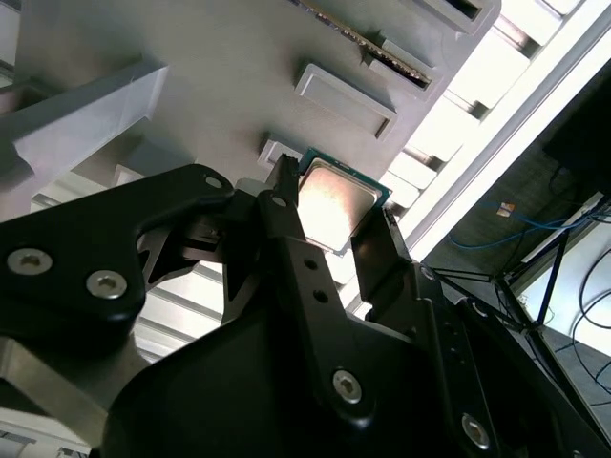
closer one (pixel [538, 410], pixel [593, 106]) - Pixel [538, 410]
closer: pixel [394, 64] or pixel [466, 397] - Pixel [466, 397]
pixel [125, 223] z-depth - 80 mm
pixel [251, 149] range from camera - 233 mm
depth of pixel [380, 217] - 147 mm
true distance pixel [125, 223] to pixel [593, 106] - 1285 mm
